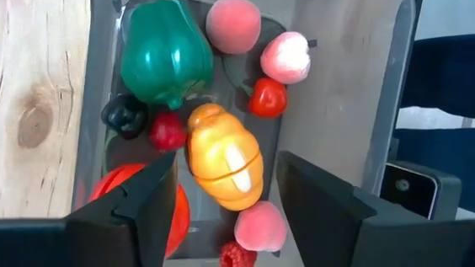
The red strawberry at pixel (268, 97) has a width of 1.0 in.
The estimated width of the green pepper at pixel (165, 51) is 1.8 in.
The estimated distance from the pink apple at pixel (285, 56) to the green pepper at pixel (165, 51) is 3.0 in.
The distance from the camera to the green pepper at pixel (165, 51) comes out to 5.2 in.
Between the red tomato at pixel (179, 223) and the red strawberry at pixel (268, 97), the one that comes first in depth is the red tomato.
